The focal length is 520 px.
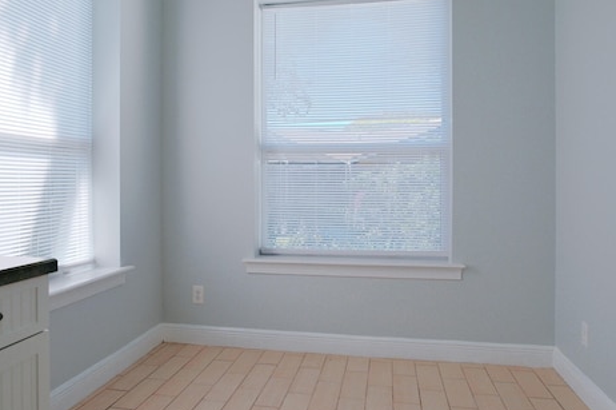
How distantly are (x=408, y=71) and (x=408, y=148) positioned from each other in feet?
1.61

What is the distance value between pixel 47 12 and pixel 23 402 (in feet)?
6.41

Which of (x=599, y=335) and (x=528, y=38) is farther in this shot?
(x=528, y=38)

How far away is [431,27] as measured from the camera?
327 centimetres

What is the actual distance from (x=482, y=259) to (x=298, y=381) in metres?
1.30

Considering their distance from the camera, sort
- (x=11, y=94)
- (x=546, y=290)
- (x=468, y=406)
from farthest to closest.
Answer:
(x=546, y=290)
(x=468, y=406)
(x=11, y=94)

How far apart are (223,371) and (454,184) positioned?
69.2 inches

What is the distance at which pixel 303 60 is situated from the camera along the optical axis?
11.1ft

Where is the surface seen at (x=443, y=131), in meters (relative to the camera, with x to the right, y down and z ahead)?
(0.84, -0.46, 3.30)

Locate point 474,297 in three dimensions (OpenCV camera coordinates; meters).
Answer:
(0.98, 0.55, 3.22)

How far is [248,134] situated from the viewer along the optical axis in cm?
336

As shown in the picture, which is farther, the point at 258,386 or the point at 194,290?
the point at 194,290

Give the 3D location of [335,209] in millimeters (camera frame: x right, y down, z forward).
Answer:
(174, 24, 3415)

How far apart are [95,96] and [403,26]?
1949mm

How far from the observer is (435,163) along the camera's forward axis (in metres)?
3.32

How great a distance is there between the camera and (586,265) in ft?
8.93

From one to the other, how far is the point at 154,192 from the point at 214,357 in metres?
1.12

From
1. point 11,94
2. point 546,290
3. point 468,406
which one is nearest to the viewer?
point 11,94

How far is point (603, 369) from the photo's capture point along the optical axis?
2.54 meters

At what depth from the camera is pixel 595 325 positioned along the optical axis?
262cm

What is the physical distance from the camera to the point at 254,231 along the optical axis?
3.39 metres

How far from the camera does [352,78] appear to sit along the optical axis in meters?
3.35

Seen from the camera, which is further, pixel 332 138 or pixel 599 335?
pixel 332 138
